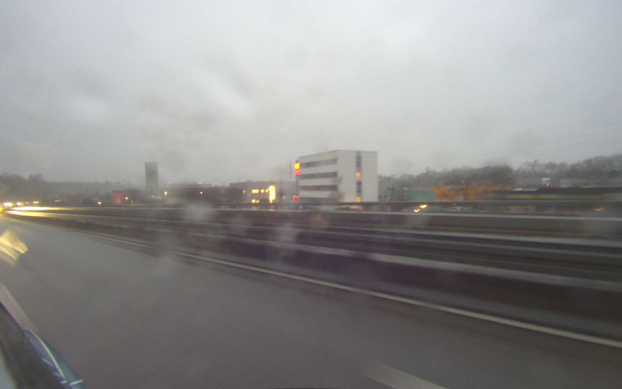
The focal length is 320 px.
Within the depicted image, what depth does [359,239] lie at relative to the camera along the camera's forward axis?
619cm

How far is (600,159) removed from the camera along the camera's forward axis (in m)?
31.2

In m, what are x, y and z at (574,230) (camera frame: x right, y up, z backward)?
(3.50, -0.47, -4.22)

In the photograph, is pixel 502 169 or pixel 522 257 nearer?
pixel 522 257

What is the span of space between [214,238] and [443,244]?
7232 millimetres

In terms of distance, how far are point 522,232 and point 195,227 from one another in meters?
8.44

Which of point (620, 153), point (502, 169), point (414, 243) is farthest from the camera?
point (502, 169)

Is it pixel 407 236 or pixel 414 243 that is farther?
pixel 407 236

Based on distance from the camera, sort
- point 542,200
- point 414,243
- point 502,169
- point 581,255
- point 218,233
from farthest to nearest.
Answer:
point 502,169, point 542,200, point 218,233, point 414,243, point 581,255

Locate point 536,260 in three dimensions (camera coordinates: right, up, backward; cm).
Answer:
(308, -87, -432)

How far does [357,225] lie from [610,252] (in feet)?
12.4

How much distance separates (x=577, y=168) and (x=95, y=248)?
42.2 metres

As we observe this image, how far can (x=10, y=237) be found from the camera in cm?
1428

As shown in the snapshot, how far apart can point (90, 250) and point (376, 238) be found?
892 centimetres

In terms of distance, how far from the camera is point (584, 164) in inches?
1324

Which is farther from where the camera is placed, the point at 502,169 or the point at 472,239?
the point at 502,169

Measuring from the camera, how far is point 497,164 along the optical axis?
46.7m

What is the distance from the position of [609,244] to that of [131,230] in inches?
617

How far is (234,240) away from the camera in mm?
10032

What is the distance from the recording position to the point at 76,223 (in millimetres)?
21296

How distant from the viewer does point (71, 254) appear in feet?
29.8

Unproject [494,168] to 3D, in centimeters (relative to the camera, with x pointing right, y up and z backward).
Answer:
(2666, 341, -4569)

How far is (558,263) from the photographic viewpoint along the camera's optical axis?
4161 mm
